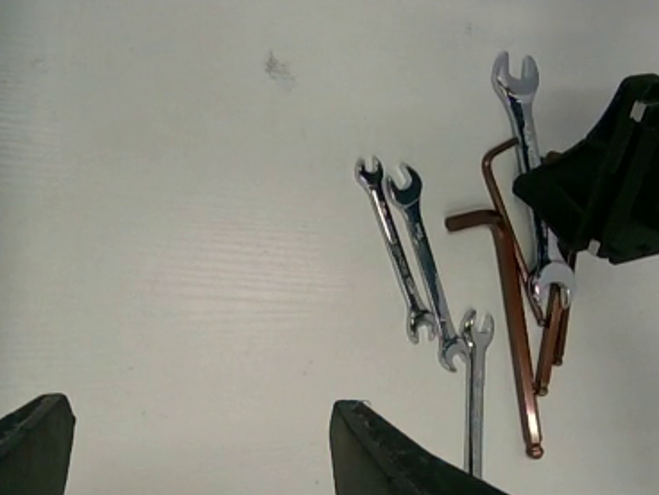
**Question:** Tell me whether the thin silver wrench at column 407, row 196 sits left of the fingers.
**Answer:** No.

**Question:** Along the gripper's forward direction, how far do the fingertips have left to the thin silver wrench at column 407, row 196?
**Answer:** 25.8 cm.

